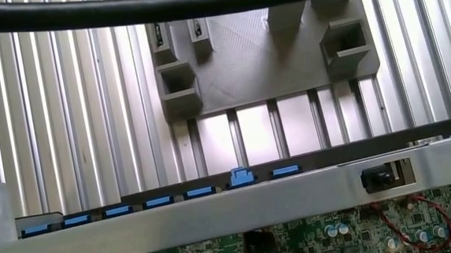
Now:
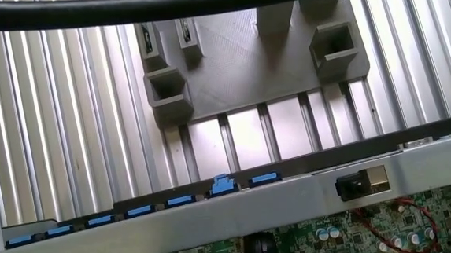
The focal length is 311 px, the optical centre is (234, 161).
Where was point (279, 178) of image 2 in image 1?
[301, 171]
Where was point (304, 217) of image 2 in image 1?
[329, 208]
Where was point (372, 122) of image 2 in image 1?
[381, 120]
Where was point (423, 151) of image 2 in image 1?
[449, 144]
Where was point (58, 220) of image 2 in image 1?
[64, 213]
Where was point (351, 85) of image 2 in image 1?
[360, 82]
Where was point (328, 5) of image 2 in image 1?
[339, 3]
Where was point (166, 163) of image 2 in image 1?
[174, 158]
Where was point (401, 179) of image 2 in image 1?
[426, 172]
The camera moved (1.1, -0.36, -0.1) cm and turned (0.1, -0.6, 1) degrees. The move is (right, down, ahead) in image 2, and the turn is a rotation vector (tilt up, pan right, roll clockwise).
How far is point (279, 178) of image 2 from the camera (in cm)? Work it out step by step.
Same point in image 1: (301, 171)
Lens distortion: small
Without the rotation = (301, 171) rotated by (-0.1, 0.6, -1) degrees = (305, 170)
Disparity in x = 305 − 279 = 26 px
Pixels from centre = 305 − 234 = 71 px
Depth = (focal length × move right − pixels from centre × move ahead) / disparity = (311 × 1.1 − 71 × (-0.1)) / 26 = (342.1 − (-7.1)) / 26 = 349.2 / 26 = 13.4 cm
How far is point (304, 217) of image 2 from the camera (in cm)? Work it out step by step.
Same point in image 1: (329, 208)
Lens distortion: small
Without the rotation = (329, 208) rotated by (-0.1, 0.6, -1) degrees = (333, 207)
Disparity in x = 333 − 304 = 29 px
Pixels from centre = 333 − 234 = 99 px
Depth = (focal length × move right − pixels from centre × move ahead) / disparity = (311 × 1.1 − 99 × (-0.1)) / 29 = (342.1 − (-9.9)) / 29 = 352 / 29 = 12.1 cm
